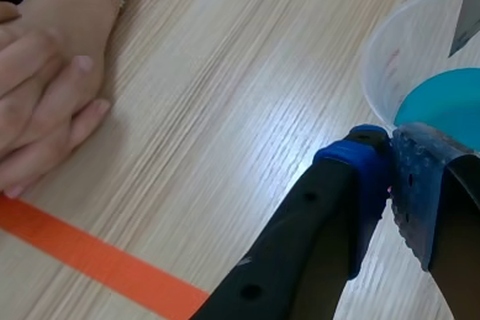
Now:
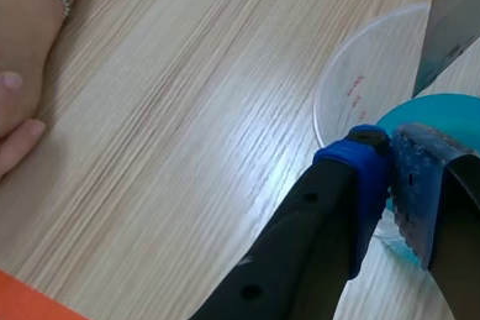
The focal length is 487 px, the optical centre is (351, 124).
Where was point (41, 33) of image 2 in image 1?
[100, 22]
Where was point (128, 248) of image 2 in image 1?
[187, 208]
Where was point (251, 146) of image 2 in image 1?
[293, 119]
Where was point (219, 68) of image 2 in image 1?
[261, 52]
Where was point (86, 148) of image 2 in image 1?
[145, 123]
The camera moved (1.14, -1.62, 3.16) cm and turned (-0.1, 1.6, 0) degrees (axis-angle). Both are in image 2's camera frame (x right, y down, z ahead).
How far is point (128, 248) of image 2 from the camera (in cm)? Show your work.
Same point in image 1: (187, 208)
Lens distortion: small
Corrected for the turn = (187, 208) rotated by (0.1, -1.6, 0) degrees = (172, 208)
Parallax in x = 172 − 128 = 44 px
Pixels from centre = 172 − 351 = -179 px
Depth = (focal length × move right − pixels from centre × move ahead) / parallax = (487 × 1.14 − (-179) × 3.16) / 44 = (555.18 − (-565.64)) / 44 = 1120.82 / 44 = 25.5 cm
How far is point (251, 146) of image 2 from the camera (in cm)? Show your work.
Same point in image 1: (293, 119)
Lens distortion: small
Corrected for the turn = (293, 119) rotated by (0.1, -1.6, 0) degrees = (279, 118)
Parallax in x = 279 − 251 = 28 px
Pixels from centre = 279 − 351 = -72 px
Depth = (focal length × move right − pixels from centre × move ahead) / parallax = (487 × 1.14 − (-72) × 3.16) / 28 = (555.18 − (-227.52)) / 28 = 782.7 / 28 = 28.0 cm
